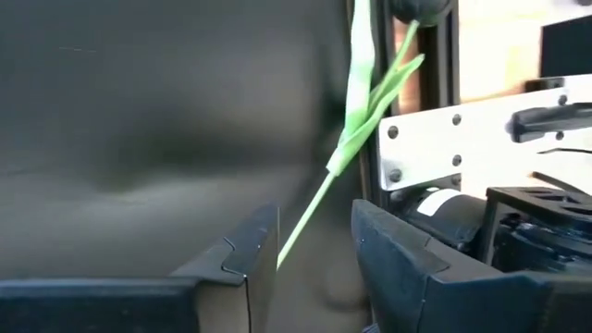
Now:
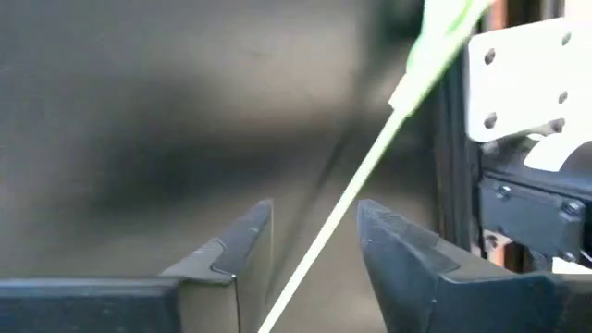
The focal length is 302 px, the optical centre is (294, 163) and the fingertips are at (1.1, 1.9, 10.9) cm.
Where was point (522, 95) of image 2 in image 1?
[422, 159]
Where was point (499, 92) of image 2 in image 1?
[405, 156]
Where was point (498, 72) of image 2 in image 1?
[403, 143]
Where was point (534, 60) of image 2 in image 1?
[431, 135]
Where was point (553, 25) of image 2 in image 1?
[446, 111]
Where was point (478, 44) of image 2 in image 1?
[386, 125]
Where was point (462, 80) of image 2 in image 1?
[375, 148]
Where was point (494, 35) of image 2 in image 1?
[398, 119]
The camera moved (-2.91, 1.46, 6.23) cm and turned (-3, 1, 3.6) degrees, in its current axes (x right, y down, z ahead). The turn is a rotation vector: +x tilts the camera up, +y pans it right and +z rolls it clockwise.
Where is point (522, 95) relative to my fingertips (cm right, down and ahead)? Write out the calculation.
Same point in image 1: (422, 159)
Lens distortion: small
Without the rotation = (422, 159) rotated by (3, -1, -3.6) degrees = (415, 135)
Shift in x = 415 − 522 = -107 px
Pixels from centre = 415 − 294 = 121 px
Depth = (focal length × move right − pixels from centre × move ahead) ÷ shift = (302 × (-2.91) − 121 × 6.23) ÷ (-107) = (-878.82 − 753.83) ÷ (-107) = -1632.65 ÷ (-107) = 15.3 cm
Right of the camera = (x − centre x) × depth ÷ focal length = (522 − 294) × 15.3 ÷ 302 = 11.6 cm
Down from the camera = (y − centre y) × depth ÷ focal length = (95 − 163) × 15.3 ÷ 302 = -3.4 cm
Offset = (right, down, depth) − fingertips = (11.6, -3.4, 15.3) − (1.1, 1.9, 10.9) = (10.5, -5.3, 4.4) cm
Between the fingers? no
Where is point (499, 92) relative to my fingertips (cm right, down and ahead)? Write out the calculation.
Same point in image 1: (405, 156)
Lens distortion: small
Without the rotation = (405, 156) rotated by (3, -1, -3.6) degrees = (398, 133)
Shift in x = 398 − 499 = -101 px
Pixels from centre = 398 − 294 = 104 px
Depth = (focal length × move right − pixels from centre × move ahead) ÷ shift = (302 × (-2.91) − 104 × 6.23) ÷ (-101) = (-878.82 − 647.92) ÷ (-101) = -1526.74 ÷ (-101) = 15.1 cm
Right of the camera ≈ 10.4 cm
Down from the camera ≈ -3.6 cm
Offset = (right, down, depth) − fingertips = (10.4, -3.6, 15.1) − (1.1, 1.9, 10.9) = (9.3, -5.5, 4.2) cm
Between the fingers? no
